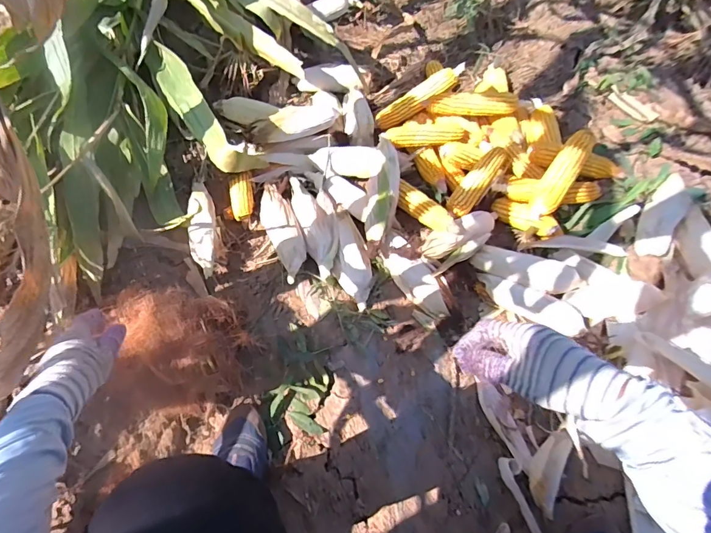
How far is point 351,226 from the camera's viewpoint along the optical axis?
0.84m

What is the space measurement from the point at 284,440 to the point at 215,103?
730 mm

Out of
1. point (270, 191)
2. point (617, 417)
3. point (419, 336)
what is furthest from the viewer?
point (270, 191)

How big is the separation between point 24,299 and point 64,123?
0.65 meters

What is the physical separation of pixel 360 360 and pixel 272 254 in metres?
0.26

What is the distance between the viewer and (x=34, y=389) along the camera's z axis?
366 mm

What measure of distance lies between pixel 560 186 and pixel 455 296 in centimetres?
26.1

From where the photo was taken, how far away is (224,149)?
698 mm

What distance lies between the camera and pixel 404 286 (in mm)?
815

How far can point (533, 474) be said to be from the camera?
0.70 m

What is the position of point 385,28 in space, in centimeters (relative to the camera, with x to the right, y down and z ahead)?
(7.8, -63.6, 114.3)

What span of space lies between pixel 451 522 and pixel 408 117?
754mm

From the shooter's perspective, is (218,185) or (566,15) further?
(566,15)

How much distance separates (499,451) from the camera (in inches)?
28.55

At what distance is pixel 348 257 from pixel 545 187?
1.212ft

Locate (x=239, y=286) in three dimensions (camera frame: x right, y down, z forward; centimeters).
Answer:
(-22.4, 3.8, 81.7)

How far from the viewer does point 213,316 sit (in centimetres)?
67.5

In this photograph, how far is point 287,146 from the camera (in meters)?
0.91

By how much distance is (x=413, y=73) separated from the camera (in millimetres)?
1042

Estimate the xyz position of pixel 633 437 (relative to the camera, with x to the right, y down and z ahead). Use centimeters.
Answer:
(19.1, 11.8, 32.3)

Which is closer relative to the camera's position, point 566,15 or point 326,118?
point 326,118

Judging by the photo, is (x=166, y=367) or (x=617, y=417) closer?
(x=617, y=417)

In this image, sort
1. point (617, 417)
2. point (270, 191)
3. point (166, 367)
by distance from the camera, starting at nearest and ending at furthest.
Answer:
point (617, 417)
point (166, 367)
point (270, 191)
